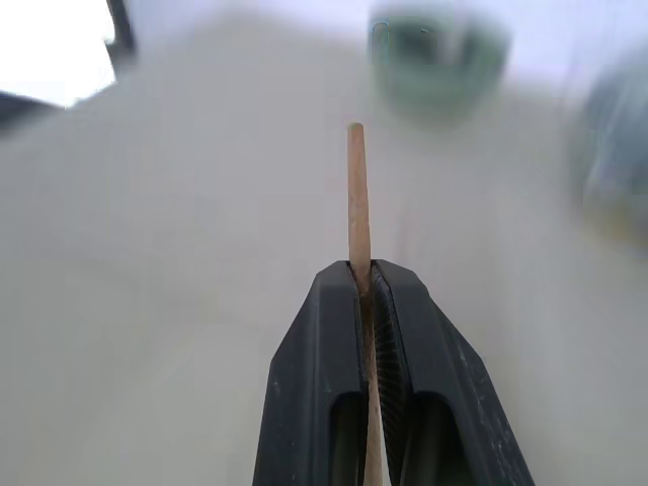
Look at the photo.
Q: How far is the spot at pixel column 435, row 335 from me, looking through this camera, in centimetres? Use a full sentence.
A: Seen from the camera, the spot at pixel column 435, row 335 lies at a depth of 6.6 cm.
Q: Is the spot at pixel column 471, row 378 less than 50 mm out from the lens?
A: no
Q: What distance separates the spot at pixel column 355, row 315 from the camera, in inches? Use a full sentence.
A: In camera coordinates, the spot at pixel column 355, row 315 has a depth of 2.7 in.
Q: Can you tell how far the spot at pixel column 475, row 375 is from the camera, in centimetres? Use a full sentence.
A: The z-distance from the camera to the spot at pixel column 475, row 375 is 6.2 cm.
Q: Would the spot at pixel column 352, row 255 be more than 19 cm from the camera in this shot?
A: no
